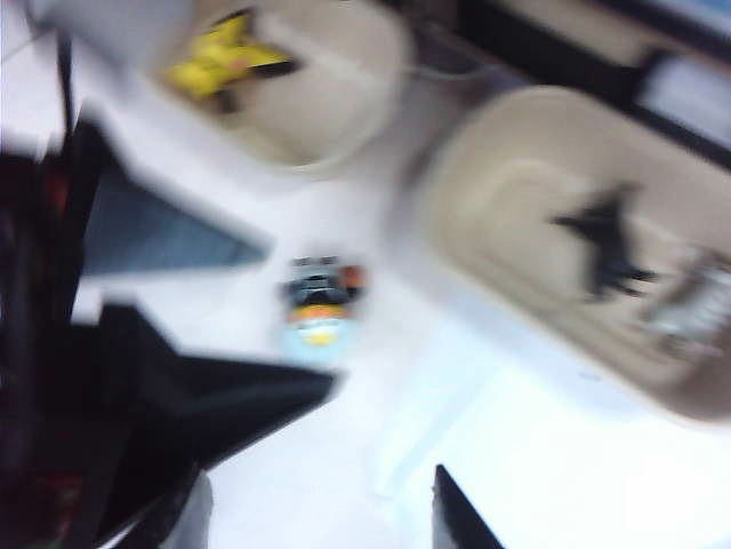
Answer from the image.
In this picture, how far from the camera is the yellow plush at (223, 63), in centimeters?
Roughly 34.8 centimeters from the viewpoint.
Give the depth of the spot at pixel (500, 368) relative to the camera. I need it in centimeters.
Estimated at 28.4 centimeters.
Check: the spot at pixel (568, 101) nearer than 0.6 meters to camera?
Yes.
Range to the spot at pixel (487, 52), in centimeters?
About 28.3 centimeters.
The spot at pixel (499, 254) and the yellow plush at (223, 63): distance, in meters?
Roughly 0.221 meters.
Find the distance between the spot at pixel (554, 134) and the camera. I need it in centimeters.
Depth: 28.3 centimeters.
